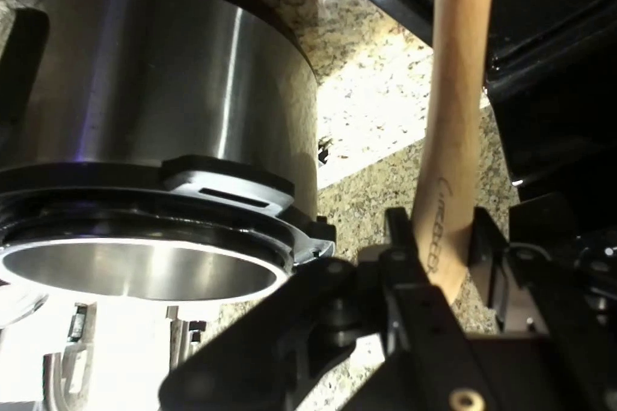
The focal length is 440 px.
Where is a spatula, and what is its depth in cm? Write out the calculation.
Pixel: (454, 122)
Opposite edges: (425, 136), (479, 141)
Apparent span = sqrt((479 - 425)**2 + (141 - 136)**2) = 54 px
True span ~ 1.9 cm
Depth = focal length * true span / apparent span = 440 * 1.9 / 54 = 15.5 cm
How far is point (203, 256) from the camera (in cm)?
40.1
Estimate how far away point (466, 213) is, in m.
0.16
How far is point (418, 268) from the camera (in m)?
0.12
